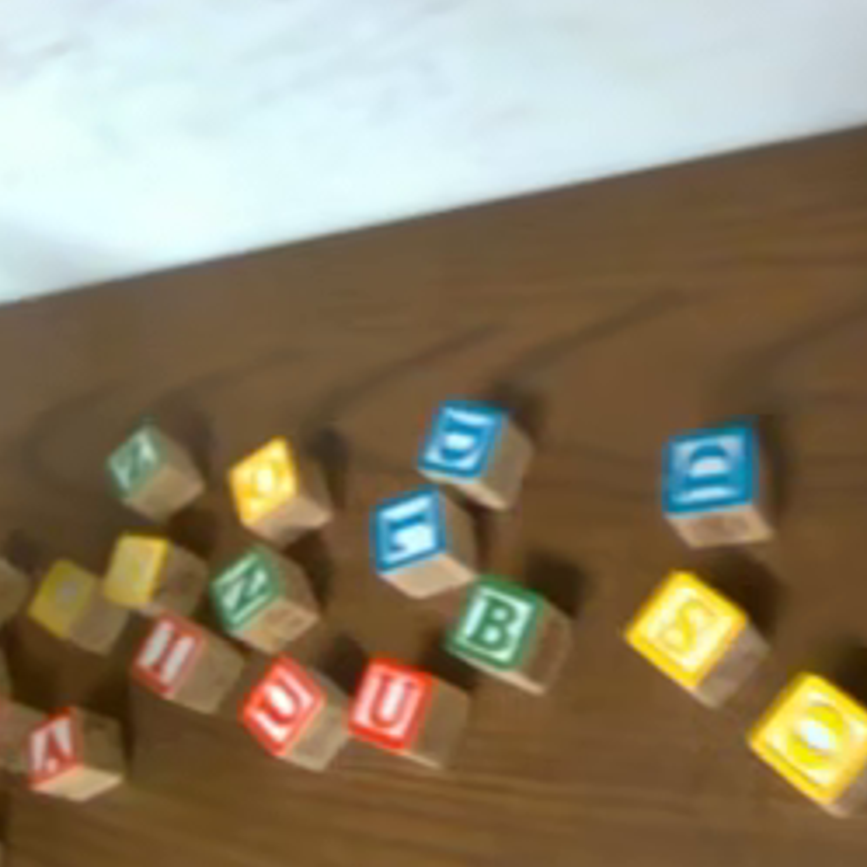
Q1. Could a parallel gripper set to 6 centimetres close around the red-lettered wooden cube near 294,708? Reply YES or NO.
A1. YES.

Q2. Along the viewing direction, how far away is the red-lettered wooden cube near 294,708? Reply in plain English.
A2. Maybe 43.8 centimetres.

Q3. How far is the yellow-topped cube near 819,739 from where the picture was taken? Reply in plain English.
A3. The yellow-topped cube near 819,739 sits about 33.9 centimetres away.

